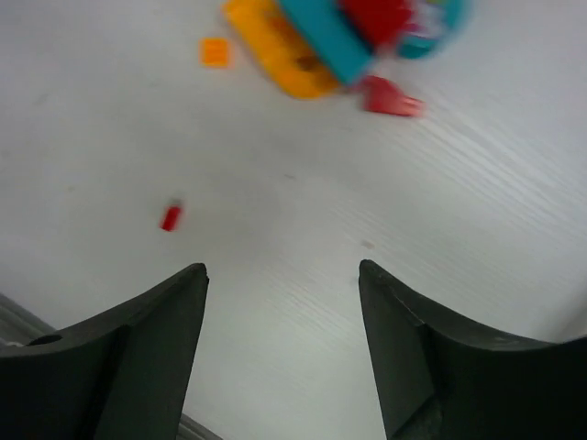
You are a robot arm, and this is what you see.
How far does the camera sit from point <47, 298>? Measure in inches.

11.3 in.

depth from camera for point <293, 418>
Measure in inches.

11.2 in.

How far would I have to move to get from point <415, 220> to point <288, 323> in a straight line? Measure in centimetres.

11.6 cm.

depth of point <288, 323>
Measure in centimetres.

26.6 cm.

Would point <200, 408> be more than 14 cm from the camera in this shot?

Yes.

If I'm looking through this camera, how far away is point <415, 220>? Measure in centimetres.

23.8 cm.

